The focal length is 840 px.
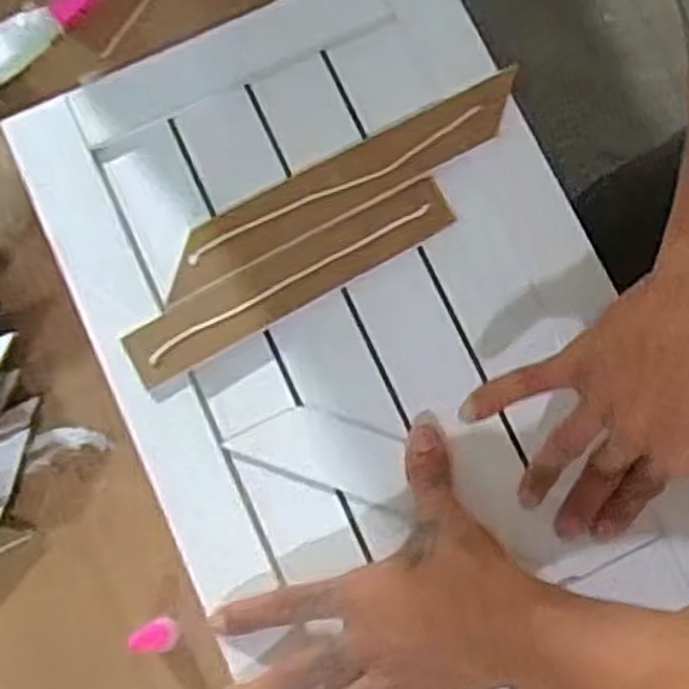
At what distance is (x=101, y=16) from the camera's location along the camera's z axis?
598 millimetres

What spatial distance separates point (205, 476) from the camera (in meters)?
0.484

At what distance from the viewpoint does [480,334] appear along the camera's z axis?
47.6 centimetres

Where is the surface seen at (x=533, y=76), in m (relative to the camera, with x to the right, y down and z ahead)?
(0.341, -0.482, 1.480)

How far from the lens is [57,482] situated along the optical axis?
0.542m

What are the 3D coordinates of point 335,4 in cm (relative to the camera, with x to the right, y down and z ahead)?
(-0.2, -20.6, 52.5)

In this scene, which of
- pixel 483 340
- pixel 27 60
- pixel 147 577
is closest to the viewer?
pixel 483 340

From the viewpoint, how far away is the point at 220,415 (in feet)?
1.600

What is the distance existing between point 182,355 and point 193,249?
62mm

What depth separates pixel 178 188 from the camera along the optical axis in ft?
1.721

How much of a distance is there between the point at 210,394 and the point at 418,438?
118 millimetres

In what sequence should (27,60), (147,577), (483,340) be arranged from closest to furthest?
(483,340)
(147,577)
(27,60)

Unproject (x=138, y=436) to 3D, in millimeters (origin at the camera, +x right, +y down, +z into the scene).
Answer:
(-107, 51, 493)

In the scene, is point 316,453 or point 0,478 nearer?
point 316,453

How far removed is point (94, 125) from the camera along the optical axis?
0.530 m

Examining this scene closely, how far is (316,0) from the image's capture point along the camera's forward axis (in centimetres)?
52.5

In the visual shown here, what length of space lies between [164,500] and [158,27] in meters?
0.315

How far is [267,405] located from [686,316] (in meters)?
0.241

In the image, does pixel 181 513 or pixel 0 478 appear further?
pixel 0 478

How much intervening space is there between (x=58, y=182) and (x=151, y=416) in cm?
14.7

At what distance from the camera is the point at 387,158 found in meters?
0.492

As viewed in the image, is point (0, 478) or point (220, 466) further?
point (0, 478)

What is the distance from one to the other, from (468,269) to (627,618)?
0.227 m
